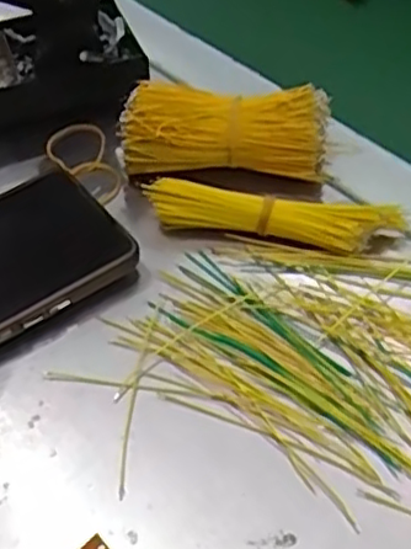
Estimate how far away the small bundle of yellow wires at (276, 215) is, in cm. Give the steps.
Edges: (144, 193), (408, 227)
Physical span ≈ 12.3 cm
Apparent span = sqrt((408 - 144)^2 + (227 - 193)^2) = 266 px
Focal length ≈ 760 px
Depth = focal length * physical span / apparent span = 760 * 12.3 / 266 = 35.1 cm
